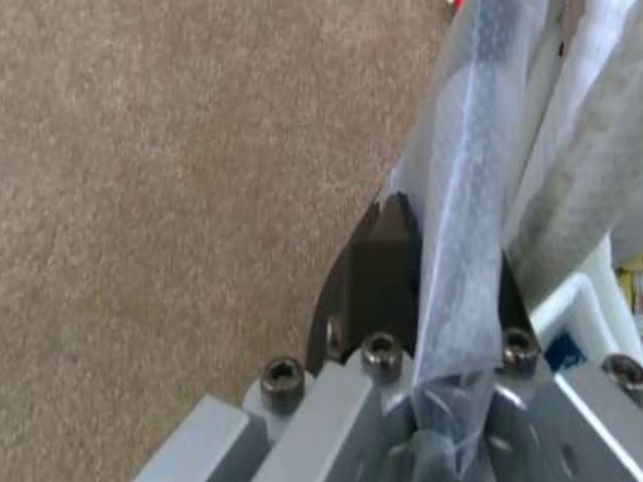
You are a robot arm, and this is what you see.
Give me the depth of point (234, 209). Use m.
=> 0.368 m.
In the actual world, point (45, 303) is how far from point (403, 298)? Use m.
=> 0.289 m.
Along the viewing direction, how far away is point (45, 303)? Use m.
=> 0.329 m.
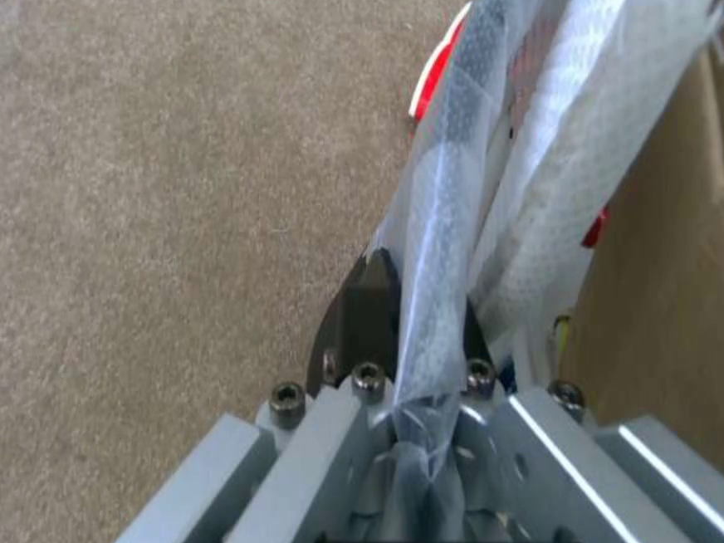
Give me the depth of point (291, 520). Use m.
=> 0.062 m.
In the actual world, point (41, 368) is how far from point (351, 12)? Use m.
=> 0.408 m.
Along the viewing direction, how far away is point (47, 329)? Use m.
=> 0.297 m.
